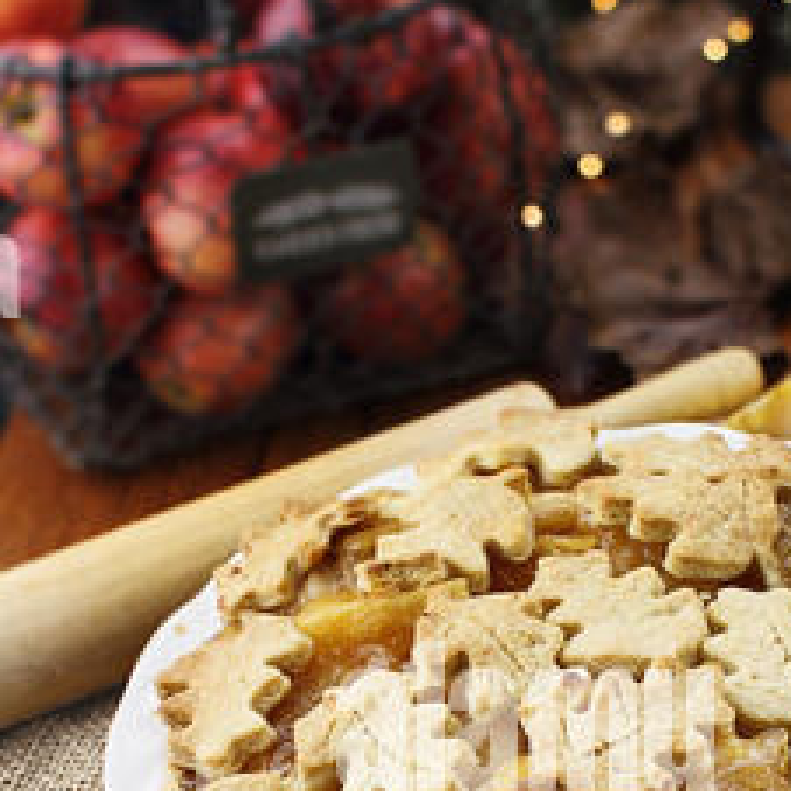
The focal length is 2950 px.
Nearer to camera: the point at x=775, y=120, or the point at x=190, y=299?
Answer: Comparing the point at x=775, y=120 and the point at x=190, y=299, the smaller distance from the camera belongs to the point at x=190, y=299.
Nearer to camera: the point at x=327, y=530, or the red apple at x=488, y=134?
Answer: Comparing the point at x=327, y=530 and the red apple at x=488, y=134, the smaller distance from the camera belongs to the point at x=327, y=530.
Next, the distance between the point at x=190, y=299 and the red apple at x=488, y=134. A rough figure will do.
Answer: The distance of the point at x=190, y=299 from the red apple at x=488, y=134 is about 128 mm.
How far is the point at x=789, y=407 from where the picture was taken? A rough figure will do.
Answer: From the viewpoint of this photo, the point at x=789, y=407 is 1024 mm away.
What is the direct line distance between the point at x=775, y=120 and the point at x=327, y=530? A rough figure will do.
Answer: Straight-line distance, the point at x=775, y=120 to the point at x=327, y=530: 518 mm.
